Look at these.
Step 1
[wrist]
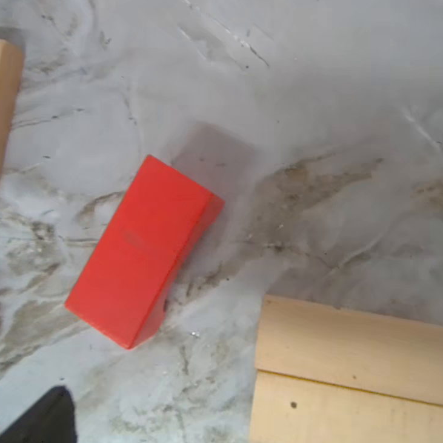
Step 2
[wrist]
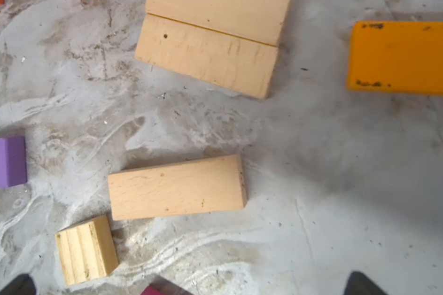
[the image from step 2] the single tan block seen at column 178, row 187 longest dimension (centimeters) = 7.6
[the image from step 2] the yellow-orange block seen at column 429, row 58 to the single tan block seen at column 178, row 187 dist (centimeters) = 12.7
